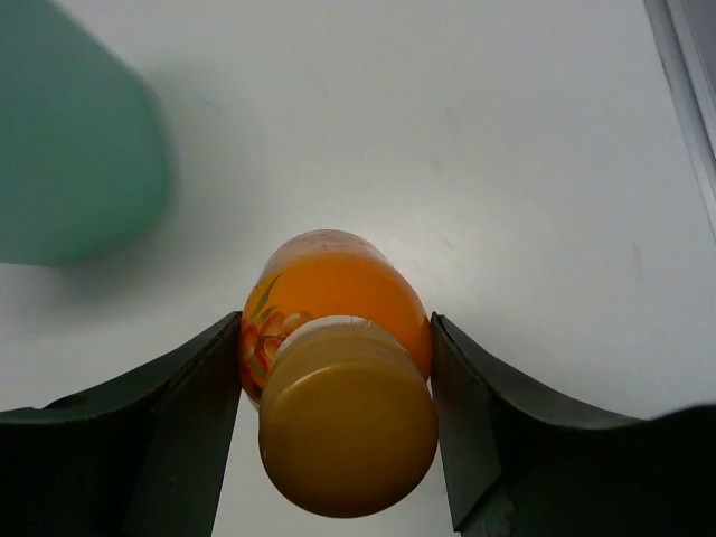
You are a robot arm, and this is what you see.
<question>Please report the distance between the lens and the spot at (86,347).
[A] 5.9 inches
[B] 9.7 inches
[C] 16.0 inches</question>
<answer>[C]</answer>
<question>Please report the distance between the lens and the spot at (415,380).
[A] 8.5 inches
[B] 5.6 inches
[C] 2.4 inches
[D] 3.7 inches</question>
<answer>[D]</answer>
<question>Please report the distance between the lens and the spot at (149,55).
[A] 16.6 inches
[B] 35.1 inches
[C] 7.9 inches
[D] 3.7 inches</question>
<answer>[A]</answer>
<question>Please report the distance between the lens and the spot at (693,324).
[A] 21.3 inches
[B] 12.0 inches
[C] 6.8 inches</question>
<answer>[B]</answer>
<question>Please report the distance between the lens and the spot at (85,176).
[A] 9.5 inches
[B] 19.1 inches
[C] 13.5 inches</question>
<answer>[C]</answer>
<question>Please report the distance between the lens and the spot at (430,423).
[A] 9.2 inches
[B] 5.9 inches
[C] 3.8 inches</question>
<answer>[C]</answer>
